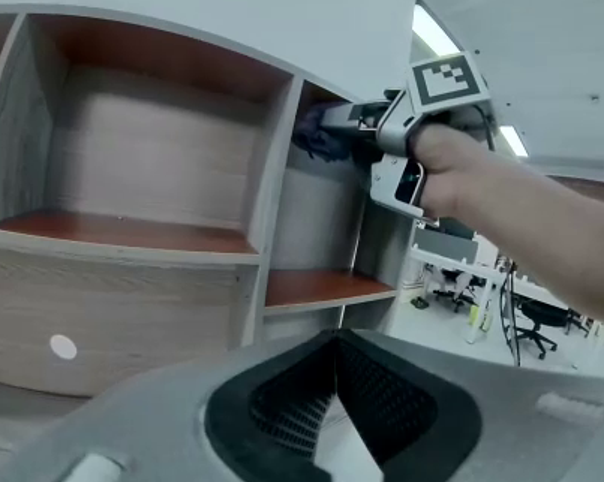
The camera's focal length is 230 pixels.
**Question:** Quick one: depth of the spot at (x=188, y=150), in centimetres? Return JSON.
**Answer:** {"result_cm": 30}

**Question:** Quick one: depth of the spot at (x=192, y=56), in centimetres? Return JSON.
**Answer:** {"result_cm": 20}

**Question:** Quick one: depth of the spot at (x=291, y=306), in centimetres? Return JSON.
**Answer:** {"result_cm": 29}

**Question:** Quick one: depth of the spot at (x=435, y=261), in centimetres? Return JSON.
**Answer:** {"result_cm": 220}

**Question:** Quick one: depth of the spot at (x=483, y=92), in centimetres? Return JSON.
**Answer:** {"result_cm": 12}

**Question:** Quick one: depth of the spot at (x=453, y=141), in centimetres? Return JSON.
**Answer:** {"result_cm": 15}

